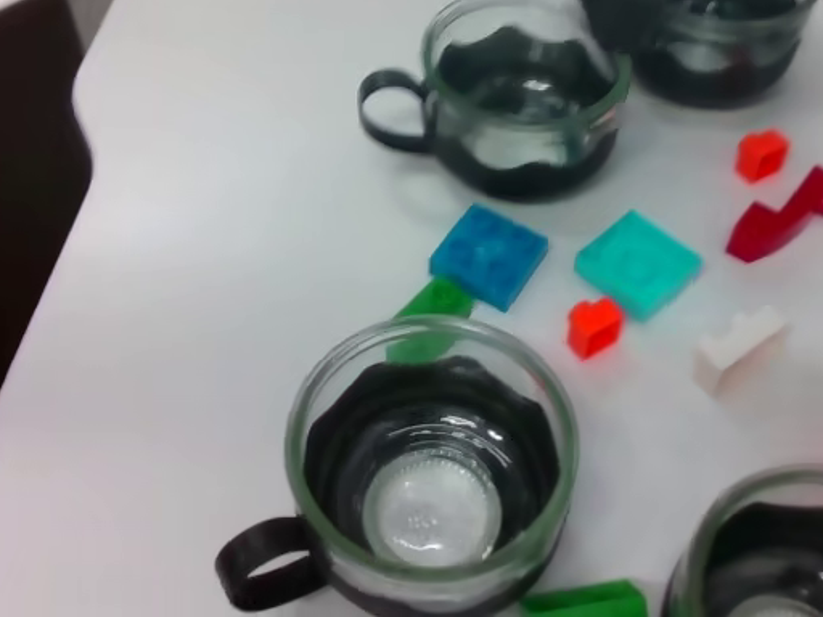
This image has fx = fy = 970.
Q1. Can you estimate how wide the cup at column 520, row 93 actually is?
Options: 1.7 centimetres | 3.6 centimetres | 7.7 centimetres | 0.8 centimetres
A1. 7.7 centimetres

